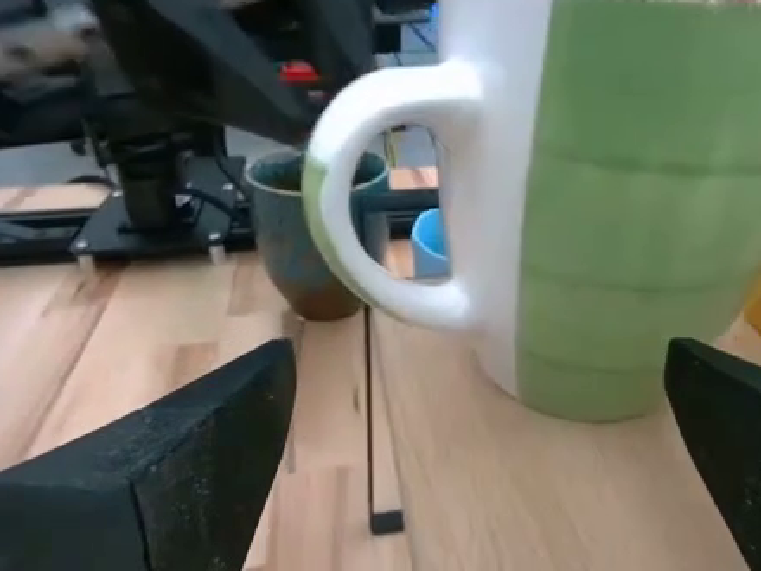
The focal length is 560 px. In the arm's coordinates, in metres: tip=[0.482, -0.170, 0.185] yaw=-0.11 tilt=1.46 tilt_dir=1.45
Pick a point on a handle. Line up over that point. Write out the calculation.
Handle: at (422, 96)
Going straight down, the gripper lands at: (473, 504)
Offset right in the picture ≈ -0.015 m
Offset up in the picture ≈ 0.026 m
Picture right, in the arm's axes = (cos(yaw), sin(yaw)) = (cos(-0.11), sin(-0.11)) = (0.994, -0.110)
Picture up, in the arm's axes = (-sin(yaw), cos(yaw)) = (0.110, 0.994)
Move = offset right × picture right + offset up × picture up = -0.015 × (0.994, -0.110) + 0.026 × (0.110, 0.994) = (-0.012, 0.027) m
Target = tip + move = (0.482, -0.170) + (-0.012, 0.027) = (0.470, -0.143) m
Distance to move = √((-0.012)² + 0.027²) = 0.030 m
Lined up already (within 0.02 m)? 0.030 ≥ 0.02, so no
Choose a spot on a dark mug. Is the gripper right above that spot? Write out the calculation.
Dark mug: at (313, 291)
Going straight down, the gripper lands at: (473, 504)
Offset right in the picture ≈ -0.091 m
Offset up in the picture ≈ 0.257 m
Picture right, in the arm's axes = (cos(yaw), sin(yaw)) = (cos(-0.11), sin(-0.11)) = (0.994, -0.110)
Picture up, in the arm's axes = (-sin(yaw), cos(yaw)) = (0.110, 0.994)
Move = offset right × picture right + offset up × picture up = -0.091 × (0.994, -0.110) + 0.257 × (0.110, 0.994) = (-0.062, 0.265) m
Target = tip + move = (0.482, -0.170) + (-0.062, 0.265) = (0.420, 0.095) m
Distance to move = √((-0.062)² + 0.265²) = 0.272 m
Lined up (within 0.02 m)? 0.272 ≥ 0.02, so no
